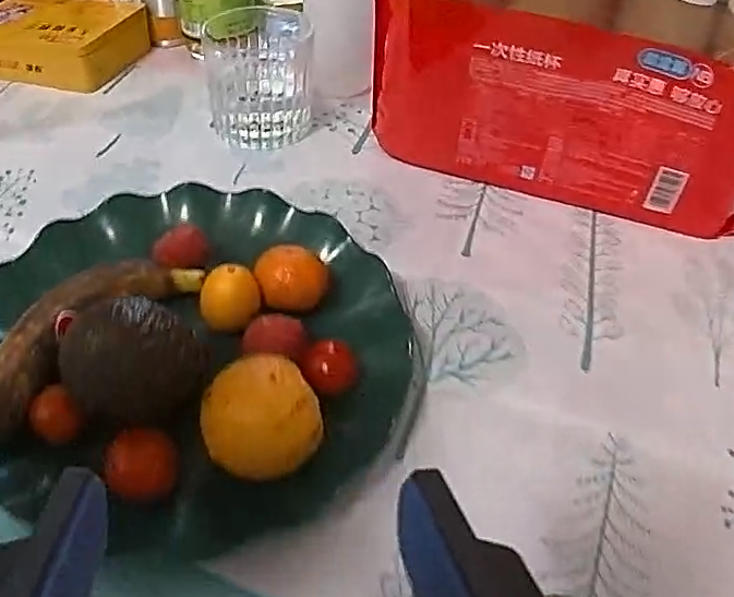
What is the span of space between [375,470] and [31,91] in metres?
0.474

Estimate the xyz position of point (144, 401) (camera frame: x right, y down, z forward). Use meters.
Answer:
(-0.097, 0.046, 0.280)

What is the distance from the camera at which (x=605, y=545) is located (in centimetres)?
29.7

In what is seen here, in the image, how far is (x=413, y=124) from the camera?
456 mm

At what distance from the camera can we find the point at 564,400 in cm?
35.5

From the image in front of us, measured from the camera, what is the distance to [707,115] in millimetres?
377

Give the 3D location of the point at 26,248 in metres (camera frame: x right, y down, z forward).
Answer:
(-0.223, -0.034, 0.398)

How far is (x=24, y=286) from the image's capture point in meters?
0.353

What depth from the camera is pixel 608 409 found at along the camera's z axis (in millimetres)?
352

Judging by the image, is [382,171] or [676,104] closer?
[676,104]

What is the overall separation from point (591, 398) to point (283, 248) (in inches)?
7.54

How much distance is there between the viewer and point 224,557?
0.278m

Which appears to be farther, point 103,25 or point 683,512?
point 103,25

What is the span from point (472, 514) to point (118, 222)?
0.892 ft

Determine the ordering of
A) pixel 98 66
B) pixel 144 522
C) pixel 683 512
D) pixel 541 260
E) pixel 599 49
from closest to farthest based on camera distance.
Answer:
pixel 144 522
pixel 683 512
pixel 599 49
pixel 541 260
pixel 98 66

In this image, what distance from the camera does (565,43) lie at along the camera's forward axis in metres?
0.369

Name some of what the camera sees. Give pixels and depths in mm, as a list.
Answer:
- dark green scalloped plate (32, 269): 361 mm
- squeeze bottle (337, 18): 501 mm

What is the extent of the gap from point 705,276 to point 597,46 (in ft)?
0.593
